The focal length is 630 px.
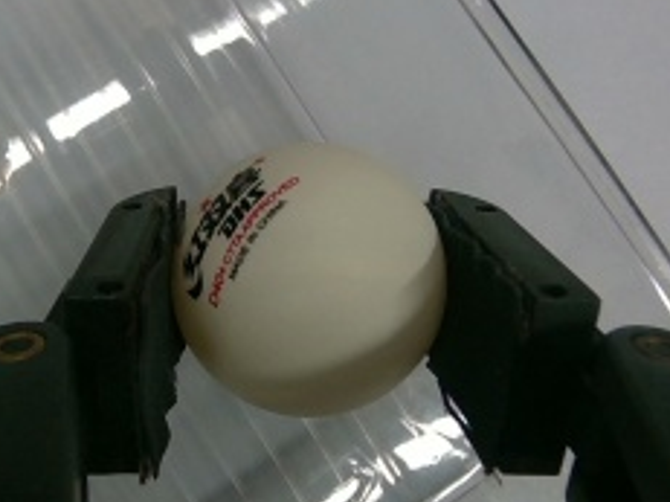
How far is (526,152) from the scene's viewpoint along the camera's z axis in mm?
168

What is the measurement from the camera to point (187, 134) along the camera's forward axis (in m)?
0.151

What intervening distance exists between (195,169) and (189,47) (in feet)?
0.103

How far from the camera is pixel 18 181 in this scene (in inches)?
5.58

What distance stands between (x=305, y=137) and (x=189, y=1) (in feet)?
0.150

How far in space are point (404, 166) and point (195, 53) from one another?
0.060 m

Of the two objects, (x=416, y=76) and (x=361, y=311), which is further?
(x=416, y=76)

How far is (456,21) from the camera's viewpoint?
16.7 centimetres

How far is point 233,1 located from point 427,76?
0.175 ft

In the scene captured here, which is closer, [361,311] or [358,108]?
[361,311]

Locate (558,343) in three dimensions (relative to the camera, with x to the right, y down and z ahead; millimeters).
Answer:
(22, 9, 67)

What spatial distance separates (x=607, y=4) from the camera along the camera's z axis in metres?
0.176

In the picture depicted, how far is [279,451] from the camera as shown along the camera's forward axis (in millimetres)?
149

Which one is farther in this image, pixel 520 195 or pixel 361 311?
pixel 520 195

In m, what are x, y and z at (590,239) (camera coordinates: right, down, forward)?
(0.063, -0.003, 0.169)

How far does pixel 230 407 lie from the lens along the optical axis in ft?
0.485

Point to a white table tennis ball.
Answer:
(305, 280)

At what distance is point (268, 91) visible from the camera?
6.13 inches
